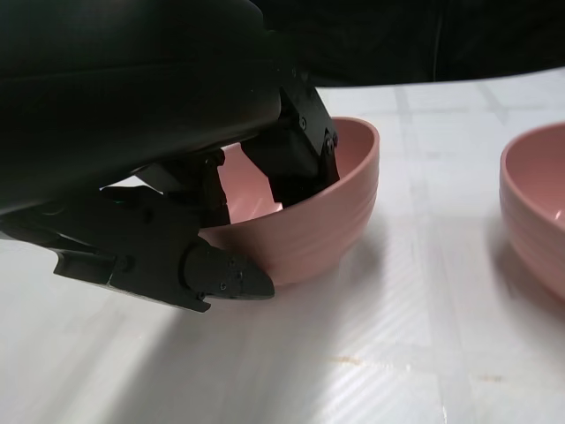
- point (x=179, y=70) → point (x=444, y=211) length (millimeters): 207
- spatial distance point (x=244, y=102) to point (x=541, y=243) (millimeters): 136
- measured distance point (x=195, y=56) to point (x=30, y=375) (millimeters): 185
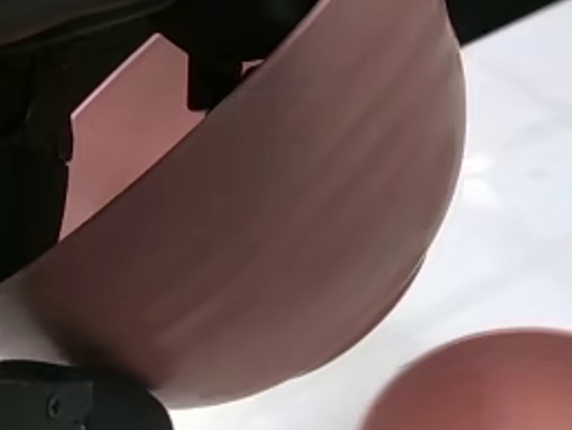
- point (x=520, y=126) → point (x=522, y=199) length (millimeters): 72
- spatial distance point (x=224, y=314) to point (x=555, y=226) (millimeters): 368
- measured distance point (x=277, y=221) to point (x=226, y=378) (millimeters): 34
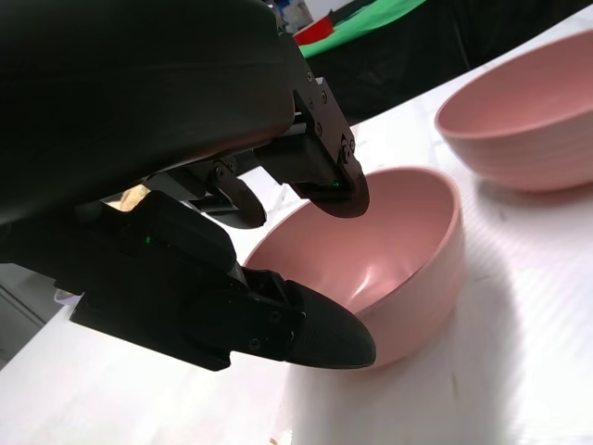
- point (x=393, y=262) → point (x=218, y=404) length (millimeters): 135
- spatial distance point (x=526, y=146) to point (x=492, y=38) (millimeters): 712
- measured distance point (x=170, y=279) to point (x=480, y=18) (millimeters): 862
